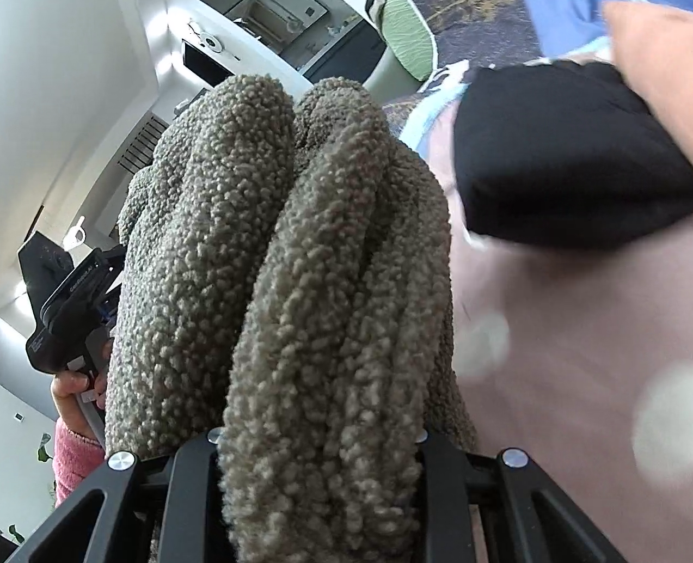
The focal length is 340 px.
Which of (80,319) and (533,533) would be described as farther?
(80,319)

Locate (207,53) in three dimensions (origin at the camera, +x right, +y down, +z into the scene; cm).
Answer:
(-131.3, -227.0, 251.1)

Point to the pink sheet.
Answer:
(595, 422)

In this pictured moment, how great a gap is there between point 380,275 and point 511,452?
0.06 m

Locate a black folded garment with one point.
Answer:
[568,155]

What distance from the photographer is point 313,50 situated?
2879mm

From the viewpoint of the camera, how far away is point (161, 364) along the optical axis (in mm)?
77

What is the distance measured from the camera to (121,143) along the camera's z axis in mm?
3025

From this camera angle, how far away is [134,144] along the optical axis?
315.9 cm

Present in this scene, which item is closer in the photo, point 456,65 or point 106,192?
point 456,65

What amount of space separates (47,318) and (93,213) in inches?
164.85

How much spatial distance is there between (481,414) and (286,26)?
3898 millimetres

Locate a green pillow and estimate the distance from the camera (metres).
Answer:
[405, 36], 1.041 metres

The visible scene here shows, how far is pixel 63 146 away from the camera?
2263mm

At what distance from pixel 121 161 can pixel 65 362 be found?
4.10 m

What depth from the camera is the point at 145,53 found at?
2.35m

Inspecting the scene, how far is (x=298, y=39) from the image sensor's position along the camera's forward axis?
9.358 ft

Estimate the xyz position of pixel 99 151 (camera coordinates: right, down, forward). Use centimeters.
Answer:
(-279.6, -153.0, 285.3)

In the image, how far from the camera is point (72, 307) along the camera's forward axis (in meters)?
0.22

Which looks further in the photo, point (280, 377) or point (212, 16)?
point (212, 16)
